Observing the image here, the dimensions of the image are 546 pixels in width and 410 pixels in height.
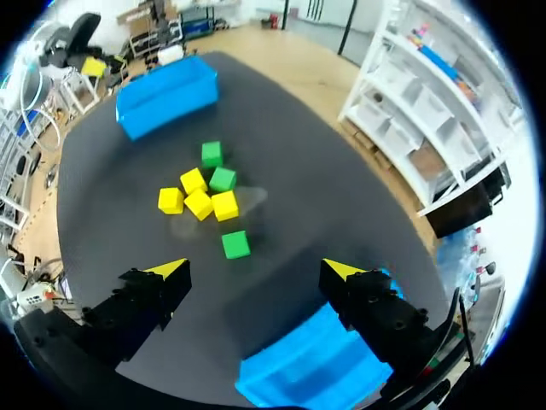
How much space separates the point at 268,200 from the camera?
0.276m

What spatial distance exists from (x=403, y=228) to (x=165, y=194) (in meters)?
0.419

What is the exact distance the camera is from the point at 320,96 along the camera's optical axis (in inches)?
58.08

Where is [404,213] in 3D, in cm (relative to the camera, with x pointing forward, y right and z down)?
(27.6, 28.3, 2.7)

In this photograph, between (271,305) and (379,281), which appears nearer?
(379,281)

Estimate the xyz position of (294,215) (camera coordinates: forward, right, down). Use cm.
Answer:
(26.7, 4.9, 2.4)

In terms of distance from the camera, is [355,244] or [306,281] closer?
[306,281]

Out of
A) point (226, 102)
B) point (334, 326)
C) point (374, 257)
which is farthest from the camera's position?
point (226, 102)

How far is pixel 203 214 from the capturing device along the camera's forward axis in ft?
0.806

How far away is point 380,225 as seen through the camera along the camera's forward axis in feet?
0.870

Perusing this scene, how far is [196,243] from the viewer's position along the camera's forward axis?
0.244 m

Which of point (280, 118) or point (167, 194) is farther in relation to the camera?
point (280, 118)

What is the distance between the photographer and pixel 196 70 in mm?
379

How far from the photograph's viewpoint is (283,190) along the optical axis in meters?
0.284

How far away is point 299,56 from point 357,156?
2.479m

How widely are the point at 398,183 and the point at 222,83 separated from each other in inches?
55.46

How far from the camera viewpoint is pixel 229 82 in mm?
406

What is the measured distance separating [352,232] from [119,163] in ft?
1.539

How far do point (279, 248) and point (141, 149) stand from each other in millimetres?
335

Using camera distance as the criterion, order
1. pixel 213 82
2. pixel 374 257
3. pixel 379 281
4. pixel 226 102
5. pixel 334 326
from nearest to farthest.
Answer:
pixel 379 281, pixel 334 326, pixel 374 257, pixel 213 82, pixel 226 102

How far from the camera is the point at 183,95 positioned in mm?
299

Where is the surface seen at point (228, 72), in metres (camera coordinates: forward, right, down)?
(0.433, -0.101, -0.379)

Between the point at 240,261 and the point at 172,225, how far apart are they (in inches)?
4.62
